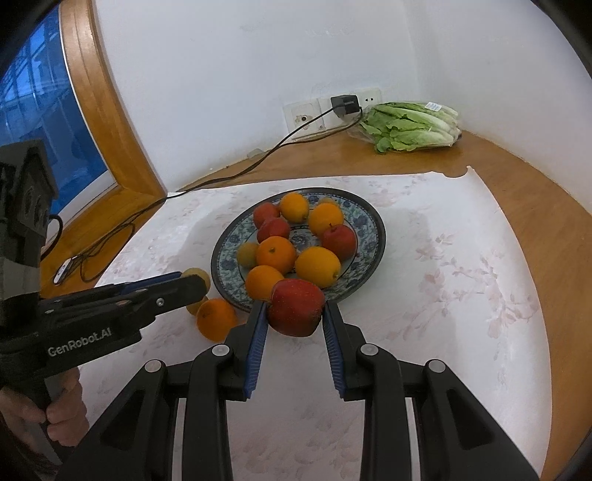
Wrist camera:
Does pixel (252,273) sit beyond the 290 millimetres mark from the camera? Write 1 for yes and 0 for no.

0

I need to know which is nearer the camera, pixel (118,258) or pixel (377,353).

pixel (377,353)

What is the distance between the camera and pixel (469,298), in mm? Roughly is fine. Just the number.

142

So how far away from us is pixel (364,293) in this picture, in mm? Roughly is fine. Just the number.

180

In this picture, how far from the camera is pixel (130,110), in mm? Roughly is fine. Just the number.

329

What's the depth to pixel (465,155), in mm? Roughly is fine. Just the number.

315

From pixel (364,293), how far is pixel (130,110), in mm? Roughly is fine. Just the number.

559

